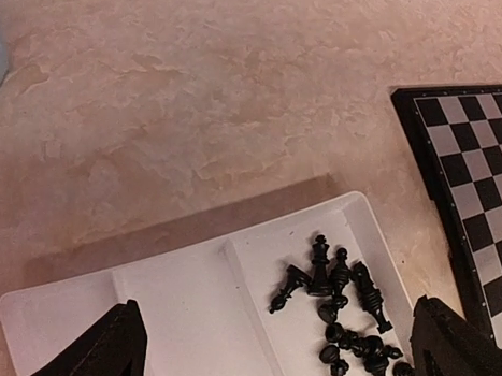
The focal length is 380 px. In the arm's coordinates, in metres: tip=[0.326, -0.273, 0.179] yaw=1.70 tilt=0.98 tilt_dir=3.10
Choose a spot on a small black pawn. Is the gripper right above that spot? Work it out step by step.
Small black pawn: at (370, 294)
Where the gripper would land: (215, 327)
Error right in the picture ≈ 0.112 m
Error up in the picture ≈ 0.021 m
Picture right, in the arm's axes = (cos(yaw), sin(yaw)) = (cos(1.70), sin(1.70)) = (-0.129, 0.992)
Picture up, in the arm's axes = (-sin(yaw), cos(yaw)) = (-0.992, -0.129)
Move = error right · picture right + error up · picture up = 0.112 · (-0.129, 0.992) + 0.021 · (-0.992, -0.129) = (-0.035, 0.108) m
Target = tip + move = (0.326, -0.273) + (-0.035, 0.108) = (0.291, -0.165) m
Distance to move = √((-0.035)² + 0.108²) = 0.114 m
Lined up (within 0.02 m)? 0.114 ≥ 0.02, so no
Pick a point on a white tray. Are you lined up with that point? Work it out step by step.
White tray: at (202, 294)
Where the gripper would land: (215, 327)
Error right in the picture ≈ -0.009 m
Error up in the picture ≈ 0.023 m
Picture right, in the arm's axes = (cos(yaw), sin(yaw)) = (cos(1.70), sin(1.70)) = (-0.129, 0.992)
Picture up, in the arm's axes = (-sin(yaw), cos(yaw)) = (-0.992, -0.129)
Move = error right · picture right + error up · picture up = -0.009 · (-0.129, 0.992) + 0.023 · (-0.992, -0.129) = (-0.022, -0.012) m
Target = tip + move = (0.326, -0.273) + (-0.022, -0.012) = (0.304, -0.285) m
Distance to move = √((-0.022)² + (-0.012)²) = 0.025 m
Lined up (within 0.02 m)? 0.025 ≥ 0.02, so no
